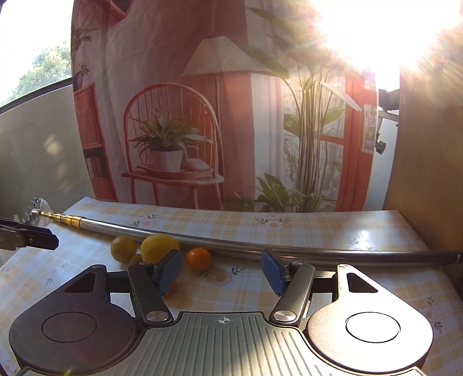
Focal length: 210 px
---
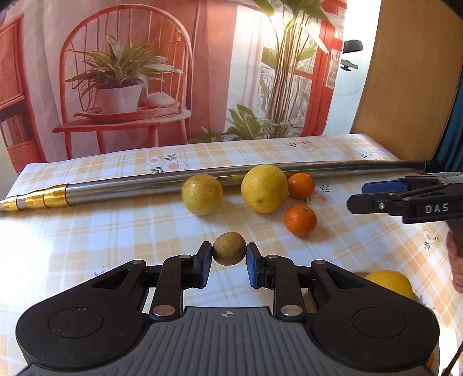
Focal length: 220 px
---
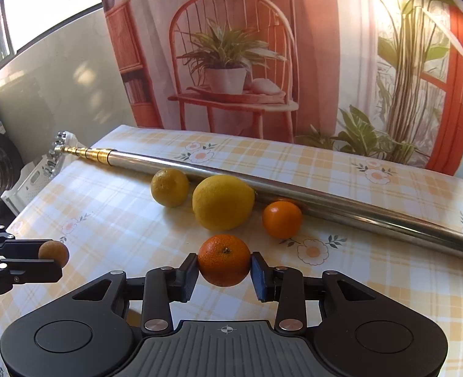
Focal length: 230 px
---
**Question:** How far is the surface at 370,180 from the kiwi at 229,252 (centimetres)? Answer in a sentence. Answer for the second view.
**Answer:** A straight line from the surface at 370,180 to the kiwi at 229,252 would be 34.7 centimetres long.

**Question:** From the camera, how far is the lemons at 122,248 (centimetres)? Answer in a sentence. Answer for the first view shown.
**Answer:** Looking through the camera, the lemons at 122,248 are about 32.3 centimetres away.

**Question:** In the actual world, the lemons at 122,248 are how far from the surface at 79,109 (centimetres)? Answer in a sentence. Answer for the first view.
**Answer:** The surface at 79,109 lies at a distance from the lemons at 122,248 of about 87.3 centimetres.

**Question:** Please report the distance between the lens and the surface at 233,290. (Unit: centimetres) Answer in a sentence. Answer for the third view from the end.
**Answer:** The depth of the surface at 233,290 is 28.2 centimetres.

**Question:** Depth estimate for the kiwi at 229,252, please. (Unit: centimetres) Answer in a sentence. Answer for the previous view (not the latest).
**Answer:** The picture puts the kiwi at 229,252 at a depth of 14.3 centimetres.

